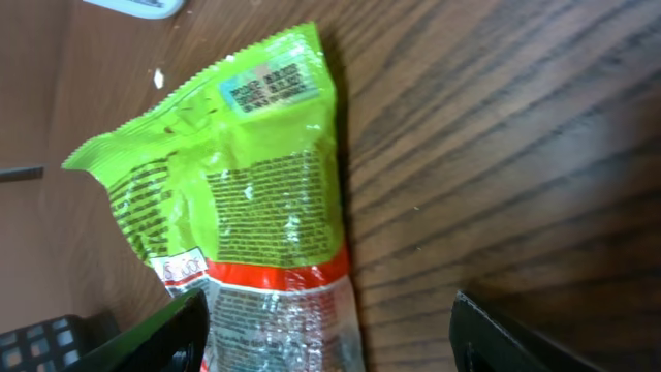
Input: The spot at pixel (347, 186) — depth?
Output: Depth: 0.132 m.
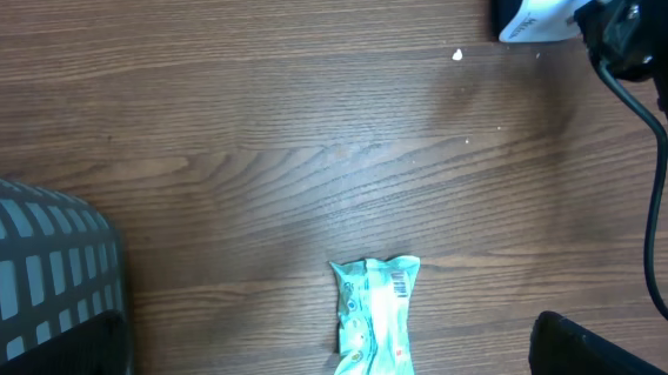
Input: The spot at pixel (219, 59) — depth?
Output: Depth: 0.369 m.
